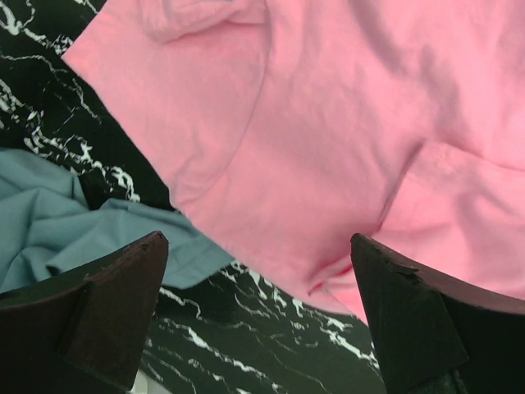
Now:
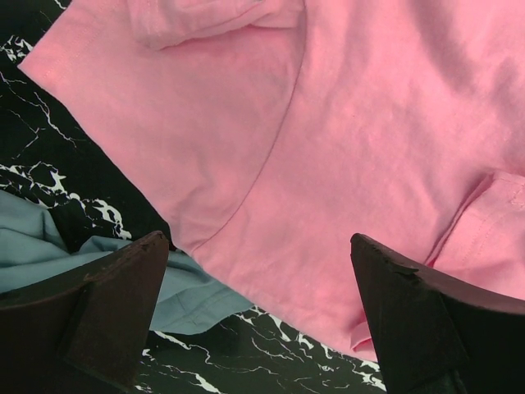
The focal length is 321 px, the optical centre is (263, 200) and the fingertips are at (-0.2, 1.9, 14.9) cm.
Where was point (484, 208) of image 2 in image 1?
[420, 174]
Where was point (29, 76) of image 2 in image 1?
[69, 66]
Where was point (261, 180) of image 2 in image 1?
[241, 149]
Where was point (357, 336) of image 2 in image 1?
[312, 282]
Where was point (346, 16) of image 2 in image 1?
[301, 13]
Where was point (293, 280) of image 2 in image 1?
[264, 235]
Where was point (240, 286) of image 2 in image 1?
[221, 239]
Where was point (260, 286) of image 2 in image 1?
[237, 240]
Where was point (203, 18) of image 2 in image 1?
[192, 16]
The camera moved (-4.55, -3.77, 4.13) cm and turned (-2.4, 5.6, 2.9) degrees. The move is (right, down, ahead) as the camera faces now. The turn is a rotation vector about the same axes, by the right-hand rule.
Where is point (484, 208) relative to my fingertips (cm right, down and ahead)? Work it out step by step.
Match in image 1: (420, 174)
Lens distortion: small
With the camera's turn undone = (420, 174) rotated by (2.4, -5.6, -2.9) degrees = (382, 155)
Disparity in x = 382 - 484 = -102 px
Pixels from centre = 382 - 263 = 119 px
Depth = (focal length * move right - pixels from centre * move ahead) / disparity = (321 * (-4.55) - 119 * 4.13) / (-102) = (-1460.55 - 491.47) / (-102) = -1952.02 / (-102) = 19.1 cm
Right of the camera ≈ 13.3 cm
Down from the camera ≈ 0.5 cm
From the fingertips = (right, down, depth) - fingertips = (13.3, 0.5, 19.1) - (-0.2, 1.9, 14.9) = (13.5, -1.4, 4.2) cm
If I closed now, would that point be between the fingertips? no
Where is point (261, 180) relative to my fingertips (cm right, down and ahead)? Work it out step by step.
Match in image 1: (241, 149)
Lens distortion: small
With the camera's turn undone = (241, 149) rotated by (2.4, -5.6, -2.9) degrees = (206, 136)
Disparity in x = 206 - 261 = -55 px
Pixels from centre = 206 - 263 = -57 px
Depth = (focal length * move right - pixels from centre * move ahead) / disparity = (321 * (-4.55) - (-57) * 4.13) / (-55) = (-1460.55 - (-235.41)) / (-55) = -1225.14 / (-55) = 22.3 cm
Right of the camera = (x - centre x) * depth / focal length = (261 - 263) * 22.3 / 321 = -0.1 cm
Down from the camera = (y - centre y) * depth / focal length = (180 - 200) * 22.3 / 321 = -1.4 cm
From the fingertips = (right, down, depth) - fingertips = (-0.1, -1.4, 22.3) - (-0.2, 1.9, 14.9) = (0.1, -3.3, 7.4) cm
If I closed now, would that point be between the fingertips? no
